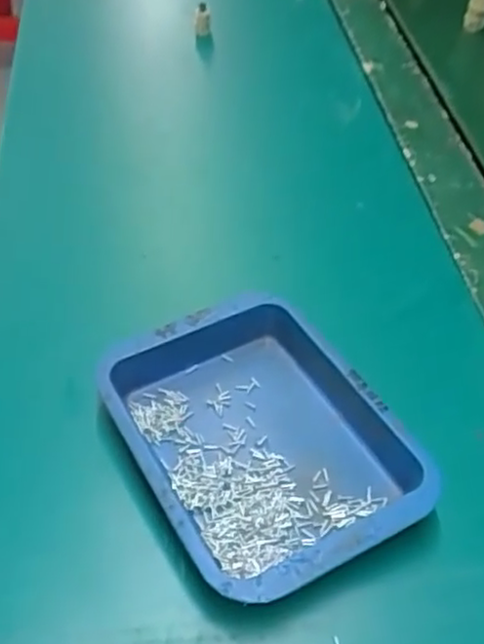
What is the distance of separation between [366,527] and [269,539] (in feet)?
0.149

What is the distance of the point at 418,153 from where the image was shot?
0.538m

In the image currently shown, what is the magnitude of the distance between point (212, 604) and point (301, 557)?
0.046m

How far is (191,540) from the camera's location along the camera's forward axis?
29.8 cm

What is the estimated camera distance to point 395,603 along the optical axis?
1.006 ft

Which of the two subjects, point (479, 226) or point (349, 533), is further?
point (479, 226)

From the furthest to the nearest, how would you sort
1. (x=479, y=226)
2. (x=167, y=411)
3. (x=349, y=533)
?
(x=479, y=226) > (x=167, y=411) > (x=349, y=533)

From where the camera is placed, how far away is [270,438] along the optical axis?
35.6 centimetres

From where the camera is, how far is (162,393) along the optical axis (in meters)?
0.375

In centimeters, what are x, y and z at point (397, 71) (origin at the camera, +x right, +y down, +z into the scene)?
(13.4, -21.5, 62.5)

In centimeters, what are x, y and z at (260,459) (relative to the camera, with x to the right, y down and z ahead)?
(0.9, 6.8, 34.7)

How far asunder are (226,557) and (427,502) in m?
0.092

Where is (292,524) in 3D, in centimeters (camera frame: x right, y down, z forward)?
(2.3, 9.4, 32.3)

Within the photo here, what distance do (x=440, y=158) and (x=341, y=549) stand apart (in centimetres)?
34.3

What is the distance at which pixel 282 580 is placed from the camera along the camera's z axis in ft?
0.932

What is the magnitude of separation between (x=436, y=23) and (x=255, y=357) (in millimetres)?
542

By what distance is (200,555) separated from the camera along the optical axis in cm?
29.3

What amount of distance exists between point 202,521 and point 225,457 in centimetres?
3.7

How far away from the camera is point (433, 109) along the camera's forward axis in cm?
60.5

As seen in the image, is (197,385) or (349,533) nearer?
(349,533)

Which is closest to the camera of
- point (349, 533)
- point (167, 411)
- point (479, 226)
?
point (349, 533)

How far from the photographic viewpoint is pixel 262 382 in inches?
15.06
